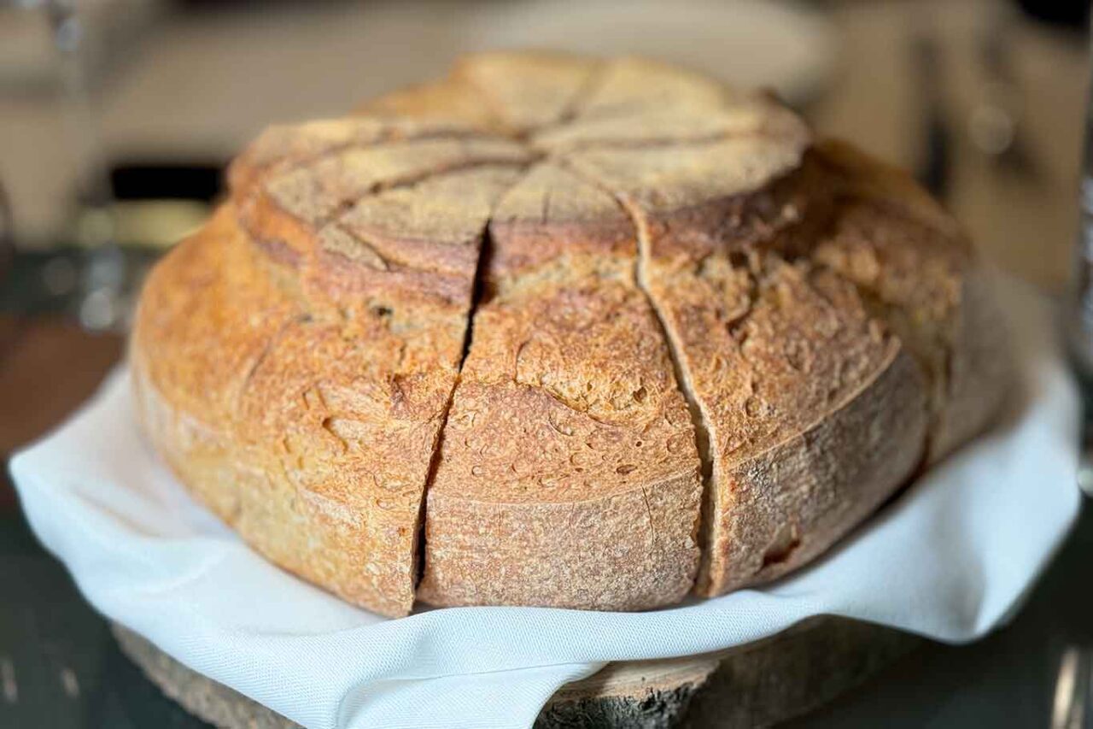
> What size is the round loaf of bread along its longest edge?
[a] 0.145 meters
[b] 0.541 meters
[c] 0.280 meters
c
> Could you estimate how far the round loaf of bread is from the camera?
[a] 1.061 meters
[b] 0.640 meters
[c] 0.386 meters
b
